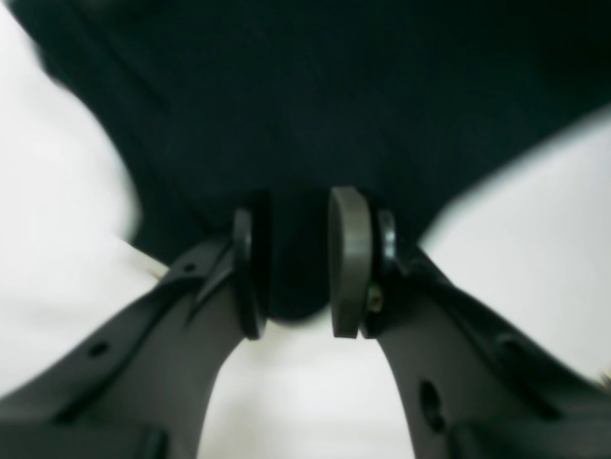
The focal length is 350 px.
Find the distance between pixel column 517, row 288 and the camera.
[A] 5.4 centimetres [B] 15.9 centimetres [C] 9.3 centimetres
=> B
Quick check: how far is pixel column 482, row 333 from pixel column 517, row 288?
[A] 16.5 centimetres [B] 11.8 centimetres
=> B
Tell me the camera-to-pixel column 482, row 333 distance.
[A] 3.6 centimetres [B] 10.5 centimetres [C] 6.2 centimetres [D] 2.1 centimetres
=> C
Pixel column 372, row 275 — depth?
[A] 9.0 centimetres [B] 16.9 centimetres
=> A
